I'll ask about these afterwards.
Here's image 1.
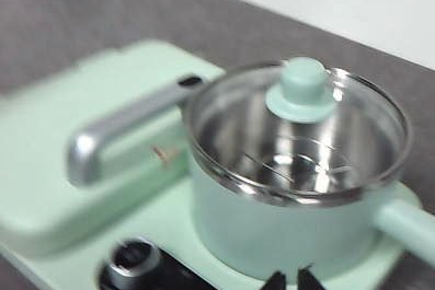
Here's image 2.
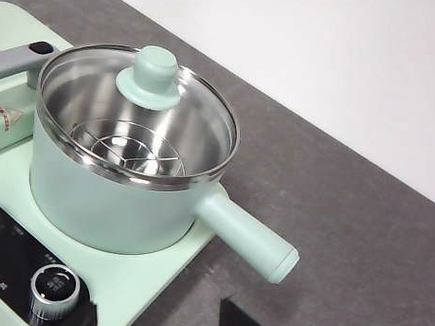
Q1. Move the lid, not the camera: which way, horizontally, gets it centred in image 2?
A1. right

